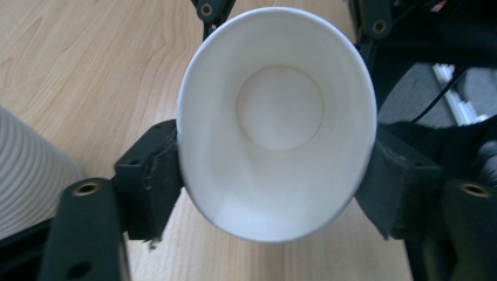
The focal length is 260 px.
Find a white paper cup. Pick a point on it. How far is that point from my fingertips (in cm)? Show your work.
Where the fingertips would meet: at (271, 145), depth ~ 11.2 cm
White paper cup: at (277, 108), depth ~ 10.5 cm
Forward = object depth - fingertip depth = 10.5 - 11.2 = -0.7 cm
Right of the fingertips ~ 0.2 cm
Down from the fingertips ~ -1.5 cm
Total distance = sqrt(forward**2 + right**2 + down**2) = sqrt((-0.7)**2 + 0.2**2 + (-1.5)**2) = 1.7 cm
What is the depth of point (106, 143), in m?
0.225
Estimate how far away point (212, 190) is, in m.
0.091
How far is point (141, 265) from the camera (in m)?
0.178
